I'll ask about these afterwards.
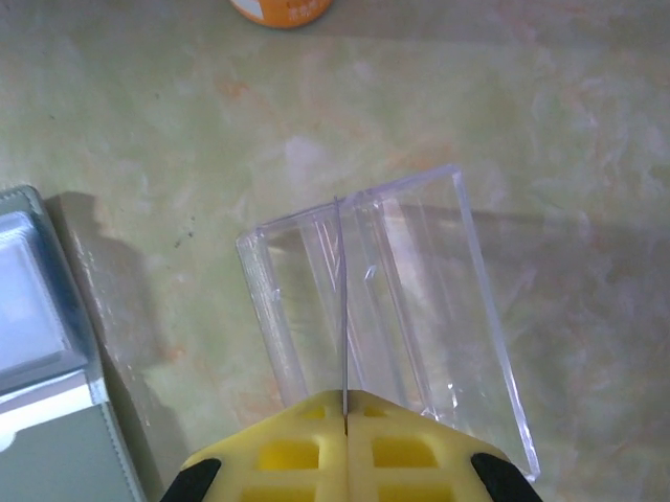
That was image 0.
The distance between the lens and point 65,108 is 180 mm.
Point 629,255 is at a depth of 189 mm.
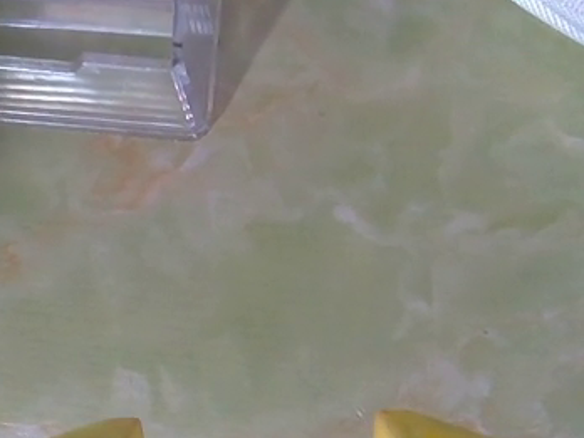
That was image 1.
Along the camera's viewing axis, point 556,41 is 190 mm out.
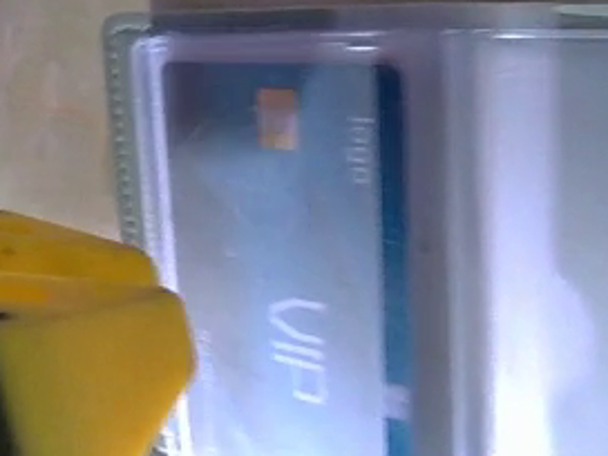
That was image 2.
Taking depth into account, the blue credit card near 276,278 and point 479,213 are 43 mm apart.
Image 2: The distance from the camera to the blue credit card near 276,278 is 165 mm.
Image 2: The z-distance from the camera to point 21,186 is 230 mm.
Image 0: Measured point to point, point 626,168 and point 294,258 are 159 mm apart.
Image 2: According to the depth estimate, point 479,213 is 140 mm from the camera.
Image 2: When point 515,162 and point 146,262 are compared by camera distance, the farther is point 146,262.
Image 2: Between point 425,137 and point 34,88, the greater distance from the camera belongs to point 34,88.
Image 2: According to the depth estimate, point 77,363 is 115 mm from the camera.
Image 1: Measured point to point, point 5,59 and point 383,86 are 115 mm apart.
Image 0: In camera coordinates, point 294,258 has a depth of 185 mm.
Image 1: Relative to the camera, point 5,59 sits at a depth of 193 mm.
